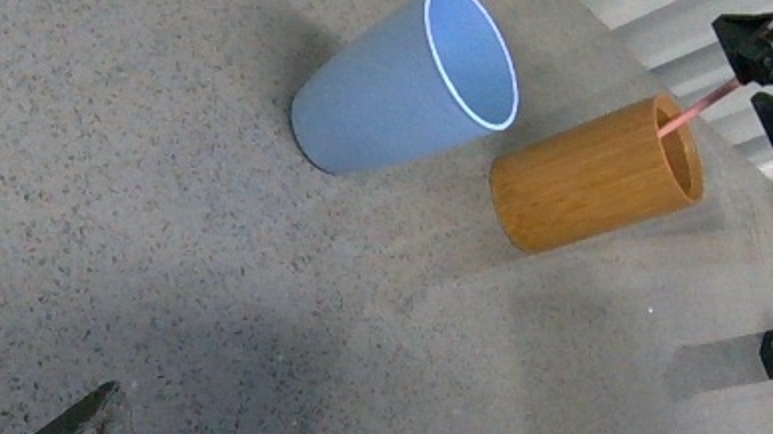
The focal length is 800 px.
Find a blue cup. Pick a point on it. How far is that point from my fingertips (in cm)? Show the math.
Where the fingertips would meet: at (448, 418), depth: about 10.2 cm
Blue cup: at (421, 85), depth: about 36.1 cm
Ahead = object depth - fingertip depth = 36.1 - 10.2 = 25.9 cm
Right of the fingertips: about 1.4 cm
Down from the fingertips: about -10.4 cm
Straight-line distance = sqrt(ahead^2 + right^2 + down^2) = sqrt(25.9^2 + 1.4^2 + (-10.4)^2) = 27.9 cm
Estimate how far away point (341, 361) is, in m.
0.409
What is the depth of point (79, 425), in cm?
8.8
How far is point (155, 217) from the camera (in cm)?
34.3
